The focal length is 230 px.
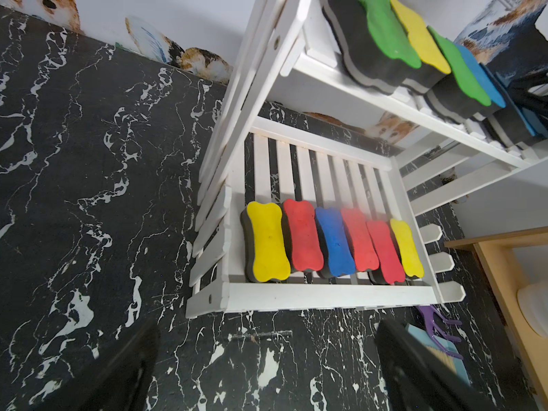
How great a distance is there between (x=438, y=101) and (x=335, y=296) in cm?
17.5

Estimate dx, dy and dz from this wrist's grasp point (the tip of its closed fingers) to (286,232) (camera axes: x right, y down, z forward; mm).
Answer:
(14, -23, 135)

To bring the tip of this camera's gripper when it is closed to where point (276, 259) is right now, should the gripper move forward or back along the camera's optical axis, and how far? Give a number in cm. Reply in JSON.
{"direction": "forward", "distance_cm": 11.3}

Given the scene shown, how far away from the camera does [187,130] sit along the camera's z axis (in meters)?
0.40

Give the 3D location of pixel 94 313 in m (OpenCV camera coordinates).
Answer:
(-0.200, 0.112, 0.254)

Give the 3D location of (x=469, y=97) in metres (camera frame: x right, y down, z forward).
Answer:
(0.128, -0.067, 0.152)

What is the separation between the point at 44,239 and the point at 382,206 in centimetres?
43.0

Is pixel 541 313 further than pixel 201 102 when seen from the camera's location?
Yes

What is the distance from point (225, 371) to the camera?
28.6 centimetres

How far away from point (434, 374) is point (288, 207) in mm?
182

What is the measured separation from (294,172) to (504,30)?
550mm

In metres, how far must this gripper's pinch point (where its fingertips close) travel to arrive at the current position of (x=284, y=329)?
0.27

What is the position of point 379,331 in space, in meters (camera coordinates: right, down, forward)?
(0.045, 0.050, 0.099)

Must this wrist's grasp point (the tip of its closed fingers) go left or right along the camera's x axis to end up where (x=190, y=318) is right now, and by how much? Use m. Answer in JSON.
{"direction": "left", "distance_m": 0.101}

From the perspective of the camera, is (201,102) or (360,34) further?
(201,102)

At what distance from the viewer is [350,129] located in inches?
24.77

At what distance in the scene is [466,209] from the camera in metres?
0.73

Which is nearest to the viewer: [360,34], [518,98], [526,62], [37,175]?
[360,34]

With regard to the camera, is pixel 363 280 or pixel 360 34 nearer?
pixel 360 34

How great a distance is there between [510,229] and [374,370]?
56.2 centimetres

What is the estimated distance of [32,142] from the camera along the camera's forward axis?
0.949 feet

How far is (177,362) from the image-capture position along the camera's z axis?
0.27 meters

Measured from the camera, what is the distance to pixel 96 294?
26.0cm

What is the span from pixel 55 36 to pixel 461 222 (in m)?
1.06

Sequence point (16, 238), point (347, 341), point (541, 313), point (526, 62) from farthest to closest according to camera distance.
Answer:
point (526, 62), point (541, 313), point (347, 341), point (16, 238)

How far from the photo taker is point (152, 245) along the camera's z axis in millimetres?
306

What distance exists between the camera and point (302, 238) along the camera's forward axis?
0.23m
